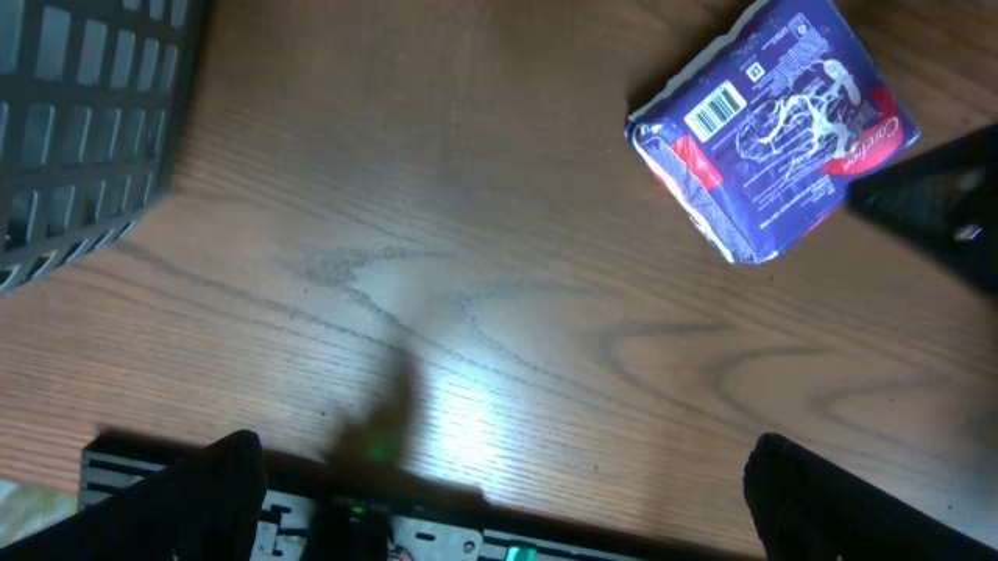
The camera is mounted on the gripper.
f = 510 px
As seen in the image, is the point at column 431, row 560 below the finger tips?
Yes.
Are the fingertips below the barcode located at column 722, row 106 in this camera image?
Yes.
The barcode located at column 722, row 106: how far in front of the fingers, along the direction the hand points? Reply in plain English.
The barcode located at column 722, row 106: 9.5 inches.
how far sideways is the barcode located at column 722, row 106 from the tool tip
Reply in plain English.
Estimate: 5.1 inches to the right.
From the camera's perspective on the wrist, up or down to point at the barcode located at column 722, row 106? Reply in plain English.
Up from the camera's view.
